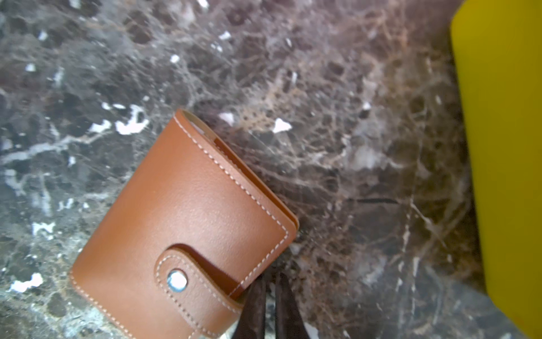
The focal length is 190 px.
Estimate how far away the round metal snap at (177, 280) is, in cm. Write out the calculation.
Real span ≈ 1.0 cm
Edge pixels: (177, 269), (177, 292)
Span in pixels = 292 - 269 = 23 px
Depth = focal length × real span / span in pixels = 190 × 1.0 / 23 = 8.3 cm
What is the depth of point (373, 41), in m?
0.082
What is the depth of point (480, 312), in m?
0.082
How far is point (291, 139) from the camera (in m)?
0.092
